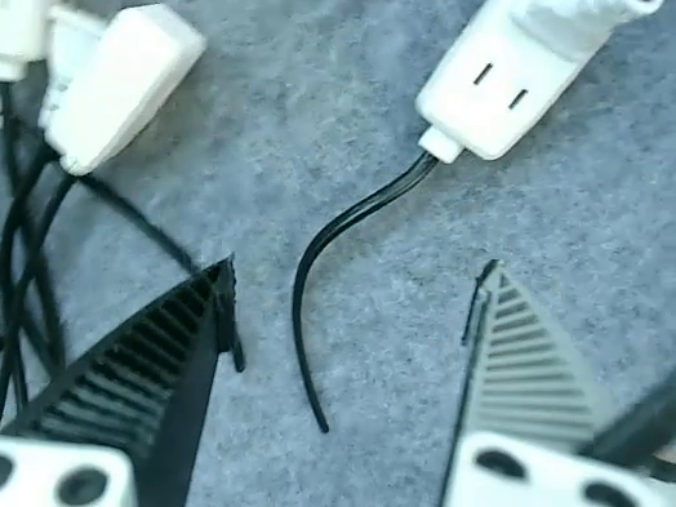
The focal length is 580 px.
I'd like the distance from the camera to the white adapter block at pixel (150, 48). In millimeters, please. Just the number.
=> 172
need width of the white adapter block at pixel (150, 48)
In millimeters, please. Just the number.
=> 26
